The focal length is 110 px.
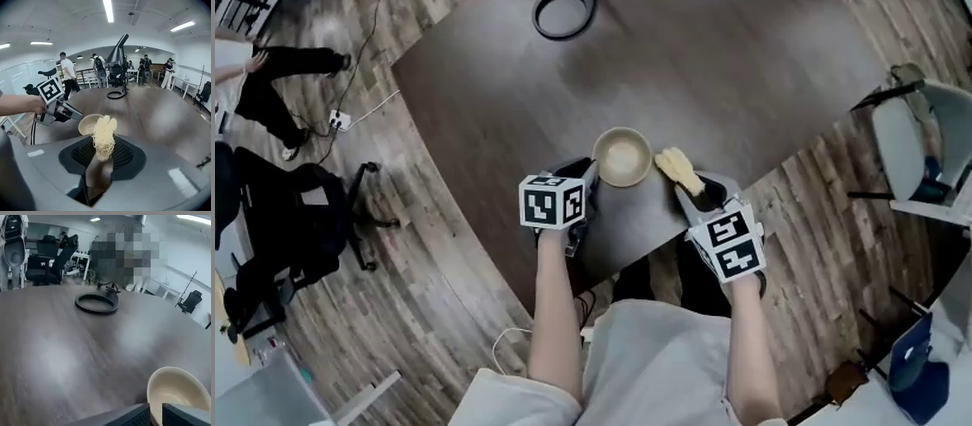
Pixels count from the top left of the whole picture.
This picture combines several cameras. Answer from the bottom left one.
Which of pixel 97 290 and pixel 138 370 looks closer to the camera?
pixel 138 370

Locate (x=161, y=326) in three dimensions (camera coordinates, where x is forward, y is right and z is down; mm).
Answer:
(384, 212, 16)

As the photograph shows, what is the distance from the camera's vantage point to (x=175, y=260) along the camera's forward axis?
3387mm

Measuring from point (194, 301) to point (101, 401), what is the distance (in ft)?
12.68

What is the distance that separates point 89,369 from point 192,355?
1.011ft

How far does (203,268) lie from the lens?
8.465 ft

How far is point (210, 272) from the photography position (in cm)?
239.3

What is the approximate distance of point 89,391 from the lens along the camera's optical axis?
14.2 cm

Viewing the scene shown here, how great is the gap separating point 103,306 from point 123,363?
24.8 centimetres

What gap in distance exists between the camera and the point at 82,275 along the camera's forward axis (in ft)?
13.36

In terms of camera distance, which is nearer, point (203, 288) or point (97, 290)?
point (97, 290)

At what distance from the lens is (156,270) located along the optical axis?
13.302 feet

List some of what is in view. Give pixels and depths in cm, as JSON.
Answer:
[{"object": "bowl", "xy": [181, 394], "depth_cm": 11.9}]

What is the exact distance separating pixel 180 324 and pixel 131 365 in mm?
437

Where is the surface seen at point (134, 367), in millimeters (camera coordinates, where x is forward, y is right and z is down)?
(191, 51, 89)

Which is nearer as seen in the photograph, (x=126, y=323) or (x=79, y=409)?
(x=79, y=409)

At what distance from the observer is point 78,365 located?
182 mm

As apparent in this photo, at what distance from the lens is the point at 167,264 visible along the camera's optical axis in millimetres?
3679
